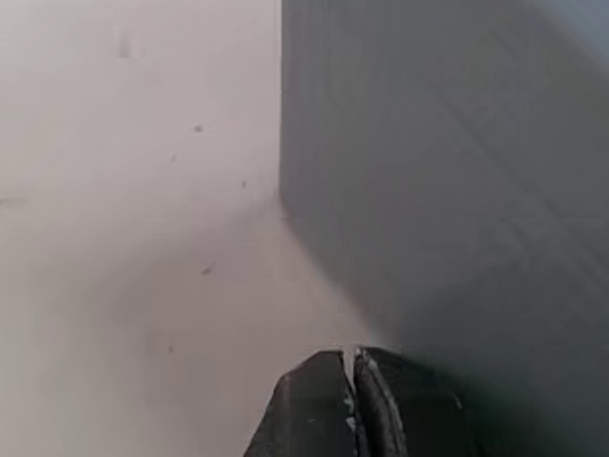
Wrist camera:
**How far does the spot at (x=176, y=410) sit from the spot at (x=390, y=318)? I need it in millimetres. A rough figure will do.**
~28 mm.

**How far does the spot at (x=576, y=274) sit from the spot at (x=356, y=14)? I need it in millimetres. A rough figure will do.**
~30 mm.

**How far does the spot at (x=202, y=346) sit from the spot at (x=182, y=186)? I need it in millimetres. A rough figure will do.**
~27 mm.

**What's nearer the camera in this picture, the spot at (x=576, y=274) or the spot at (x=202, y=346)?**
The spot at (x=576, y=274).

